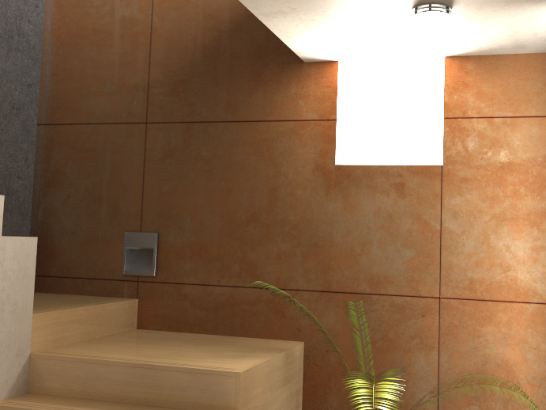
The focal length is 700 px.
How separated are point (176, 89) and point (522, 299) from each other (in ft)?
7.68

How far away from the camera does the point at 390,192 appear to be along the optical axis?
385 centimetres

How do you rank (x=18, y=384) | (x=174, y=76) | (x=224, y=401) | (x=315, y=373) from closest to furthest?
(x=224, y=401) → (x=18, y=384) → (x=315, y=373) → (x=174, y=76)

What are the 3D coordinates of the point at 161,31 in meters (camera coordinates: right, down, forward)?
(-0.69, -1.08, 4.36)

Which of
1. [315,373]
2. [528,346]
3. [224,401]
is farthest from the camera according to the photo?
[315,373]

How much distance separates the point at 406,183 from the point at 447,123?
1.29 ft

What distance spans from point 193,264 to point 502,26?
2.18 meters

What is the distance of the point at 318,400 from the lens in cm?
392

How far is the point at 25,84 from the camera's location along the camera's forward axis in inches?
177

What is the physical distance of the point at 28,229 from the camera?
15.0ft

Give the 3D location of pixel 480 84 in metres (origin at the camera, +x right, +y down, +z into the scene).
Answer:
(1.12, -0.65, 3.74)

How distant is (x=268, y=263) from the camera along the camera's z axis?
4.06m

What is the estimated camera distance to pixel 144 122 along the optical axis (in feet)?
14.3

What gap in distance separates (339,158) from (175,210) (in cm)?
104

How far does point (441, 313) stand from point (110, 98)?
94.6 inches

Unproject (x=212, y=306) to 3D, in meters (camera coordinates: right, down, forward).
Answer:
(-0.36, 0.59, 4.15)

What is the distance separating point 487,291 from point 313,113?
1.37 metres

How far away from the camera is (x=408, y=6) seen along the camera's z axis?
9.91 feet

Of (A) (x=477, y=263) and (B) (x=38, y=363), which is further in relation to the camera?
(A) (x=477, y=263)

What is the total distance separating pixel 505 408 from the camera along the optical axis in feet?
11.8

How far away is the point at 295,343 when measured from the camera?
3877 millimetres

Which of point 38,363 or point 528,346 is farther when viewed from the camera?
point 528,346
